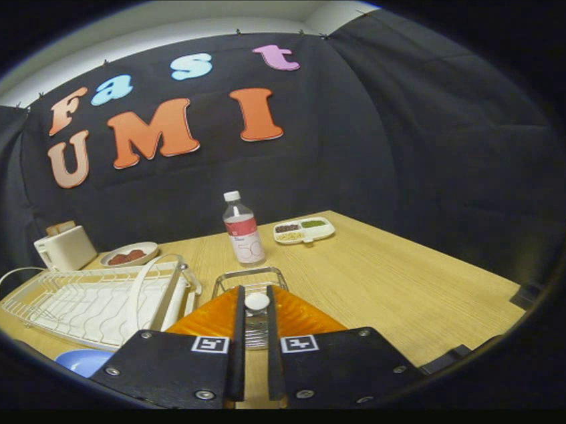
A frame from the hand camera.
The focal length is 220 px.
Q1. Which is closer to the camera if you compare the point at (335, 130) and the table located at (384, 286)?
A1. Comparing the point at (335, 130) with the table located at (384, 286), the nearer to the camera is the table located at (384, 286).

Q2. Report the depth value at the point at (313, 294).
A2. The point at (313, 294) has a depth from the camera of 31.6 cm.

Q3. what depth is the point at (73, 189) at
A3. The distance between the lens and the point at (73, 189) is 53.4 cm.

Q4. What is the distance between the camera and the point at (203, 68)?
A4. The point at (203, 68) has a depth from the camera of 57.4 cm.

Q5. Depth to the point at (234, 179), please.
A5. Looking through the camera, the point at (234, 179) is about 68.5 cm away.

Q6. Please tell me the depth of the point at (226, 151) as seen from the camera.
A6. The point at (226, 151) lies at roughly 65.9 cm from the camera.

Q7. Estimate how far from the lens the point at (117, 246) is.
A7. The camera sees the point at (117, 246) at a depth of 62.4 cm.

